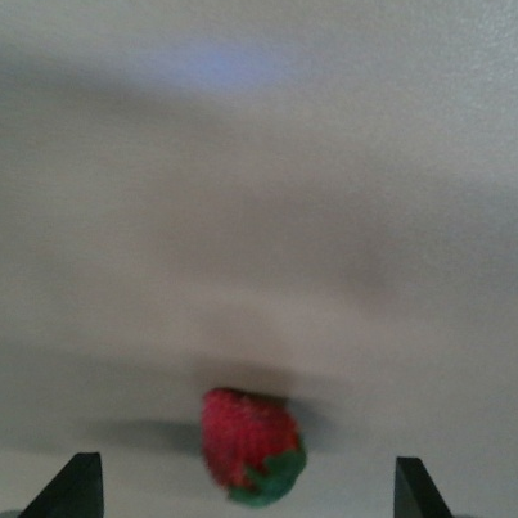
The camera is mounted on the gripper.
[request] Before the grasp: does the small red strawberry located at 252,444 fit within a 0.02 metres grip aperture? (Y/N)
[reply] N
